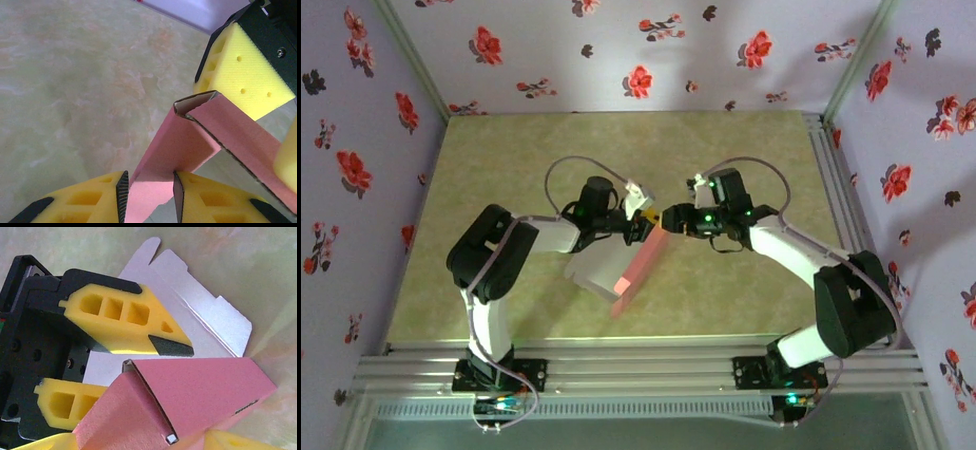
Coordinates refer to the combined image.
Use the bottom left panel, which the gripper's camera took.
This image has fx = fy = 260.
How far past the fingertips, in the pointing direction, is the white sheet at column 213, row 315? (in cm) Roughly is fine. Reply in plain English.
Looks like 12 centimeters.
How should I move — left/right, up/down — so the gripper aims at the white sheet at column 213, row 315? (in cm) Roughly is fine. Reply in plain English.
I'd say 6 centimeters right and 1 centimeter up.
